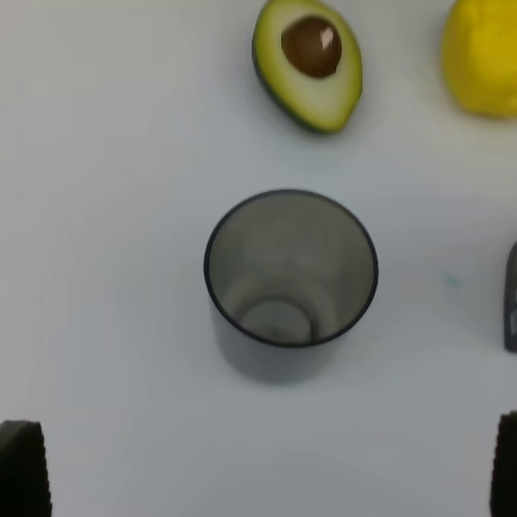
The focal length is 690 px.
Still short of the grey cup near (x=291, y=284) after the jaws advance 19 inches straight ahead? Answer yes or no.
no
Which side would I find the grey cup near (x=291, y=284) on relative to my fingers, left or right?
right
